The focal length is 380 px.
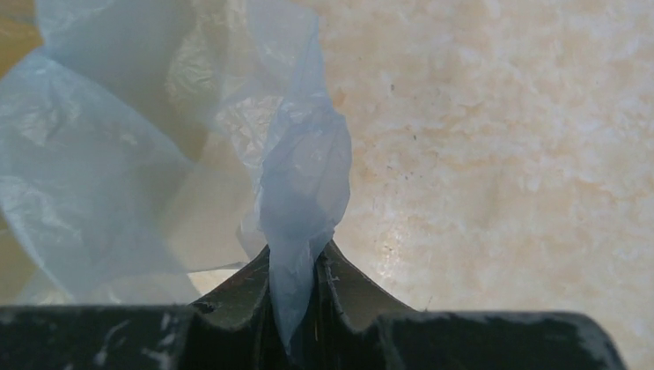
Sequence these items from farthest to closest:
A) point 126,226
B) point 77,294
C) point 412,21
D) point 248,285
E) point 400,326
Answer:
point 412,21, point 126,226, point 77,294, point 248,285, point 400,326

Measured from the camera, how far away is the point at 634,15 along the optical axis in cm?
40.5

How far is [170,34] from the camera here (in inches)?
14.70

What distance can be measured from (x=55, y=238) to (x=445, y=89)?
39.5 centimetres

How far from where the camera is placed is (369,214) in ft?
1.311

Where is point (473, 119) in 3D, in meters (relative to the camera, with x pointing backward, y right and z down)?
(-0.401, 0.152, -0.068)

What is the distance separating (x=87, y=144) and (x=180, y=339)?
36.8 centimetres

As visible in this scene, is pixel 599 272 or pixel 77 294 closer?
pixel 77 294

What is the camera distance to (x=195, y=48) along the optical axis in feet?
1.240

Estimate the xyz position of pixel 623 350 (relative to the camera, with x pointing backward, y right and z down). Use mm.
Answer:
(-413, 313, 175)

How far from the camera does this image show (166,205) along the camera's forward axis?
1.253 feet

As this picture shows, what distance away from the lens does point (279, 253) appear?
0.369 feet

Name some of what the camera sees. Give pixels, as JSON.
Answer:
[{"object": "bag", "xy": [295, 169]}]

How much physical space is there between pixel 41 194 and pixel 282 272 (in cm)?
31.7

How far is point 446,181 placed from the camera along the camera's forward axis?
1.318 ft

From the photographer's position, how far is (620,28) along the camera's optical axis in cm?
40.5

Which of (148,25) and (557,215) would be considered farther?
(557,215)

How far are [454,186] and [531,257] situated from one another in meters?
0.111
